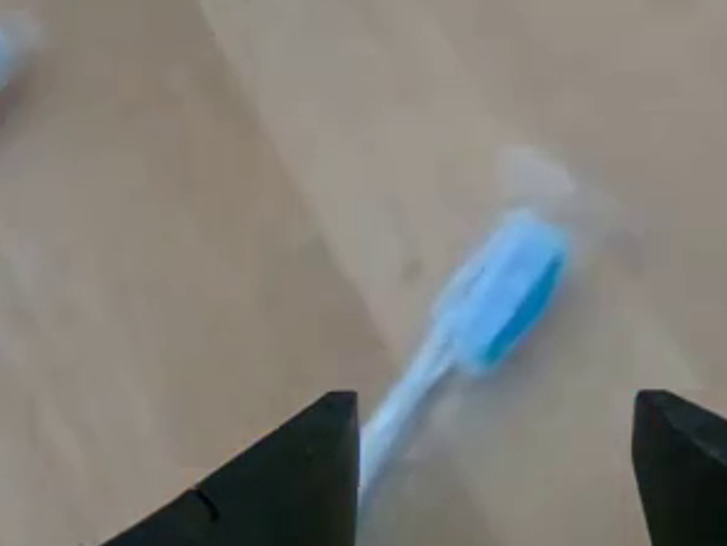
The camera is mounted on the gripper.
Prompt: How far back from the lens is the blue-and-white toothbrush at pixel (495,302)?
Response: Roughly 14.3 centimeters.

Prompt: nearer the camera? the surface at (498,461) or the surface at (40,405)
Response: The surface at (498,461) is closer to the camera.

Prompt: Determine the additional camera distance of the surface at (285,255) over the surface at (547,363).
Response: The gap is 2.5 centimeters.

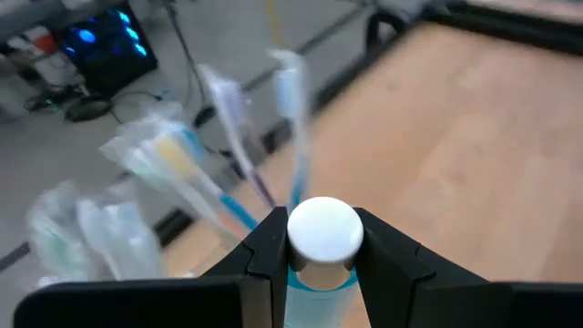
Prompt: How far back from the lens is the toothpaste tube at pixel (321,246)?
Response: Roughly 8.1 centimeters.

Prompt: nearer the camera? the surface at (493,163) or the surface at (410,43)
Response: The surface at (493,163) is closer to the camera.

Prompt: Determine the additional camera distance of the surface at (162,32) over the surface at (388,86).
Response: The gap is 204.0 centimeters.

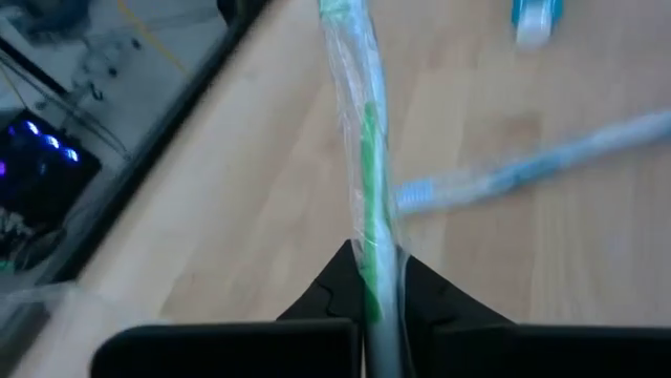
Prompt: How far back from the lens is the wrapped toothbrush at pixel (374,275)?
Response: Roughly 8.0 centimeters.

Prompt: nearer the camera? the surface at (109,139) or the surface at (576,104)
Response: The surface at (576,104) is closer to the camera.

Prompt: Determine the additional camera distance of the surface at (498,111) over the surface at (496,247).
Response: The gap is 5.0 centimeters.

